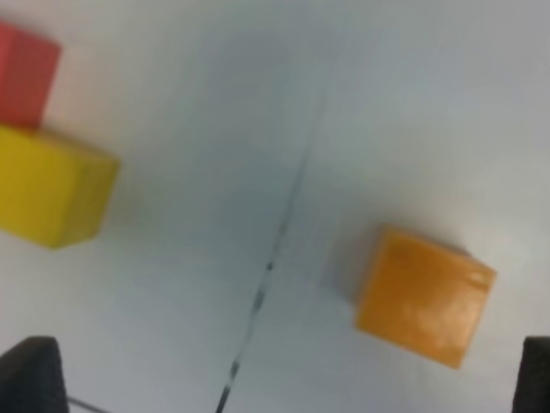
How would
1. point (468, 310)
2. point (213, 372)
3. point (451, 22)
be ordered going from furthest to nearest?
point (213, 372) → point (451, 22) → point (468, 310)

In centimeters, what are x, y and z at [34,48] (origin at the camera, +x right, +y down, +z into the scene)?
(-10.4, -6.8, 26.6)

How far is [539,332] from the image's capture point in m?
0.268

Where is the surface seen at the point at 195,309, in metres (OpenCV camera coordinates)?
(-0.038, 0.049, 0.290)

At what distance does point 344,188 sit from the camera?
0.902ft

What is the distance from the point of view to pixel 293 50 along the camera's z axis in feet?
0.895

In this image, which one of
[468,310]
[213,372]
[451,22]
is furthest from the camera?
[213,372]

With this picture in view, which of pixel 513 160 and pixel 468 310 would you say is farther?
pixel 513 160

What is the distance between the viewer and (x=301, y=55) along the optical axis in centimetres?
27.3

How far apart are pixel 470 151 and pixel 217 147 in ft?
0.370

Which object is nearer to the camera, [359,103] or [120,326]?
[359,103]

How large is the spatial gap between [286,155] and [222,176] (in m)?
0.031

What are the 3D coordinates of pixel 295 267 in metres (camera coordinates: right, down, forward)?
(0.009, 0.028, 0.281)

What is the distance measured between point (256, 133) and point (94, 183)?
0.075 metres

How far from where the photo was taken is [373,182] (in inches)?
10.74

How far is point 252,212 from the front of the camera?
28.2 cm

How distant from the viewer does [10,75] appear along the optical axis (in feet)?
0.837

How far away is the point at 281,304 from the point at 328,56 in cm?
11.5

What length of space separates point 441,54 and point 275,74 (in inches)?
2.87

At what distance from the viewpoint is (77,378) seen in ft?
0.987

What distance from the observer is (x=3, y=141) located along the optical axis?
243 millimetres

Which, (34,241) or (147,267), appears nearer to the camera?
(34,241)
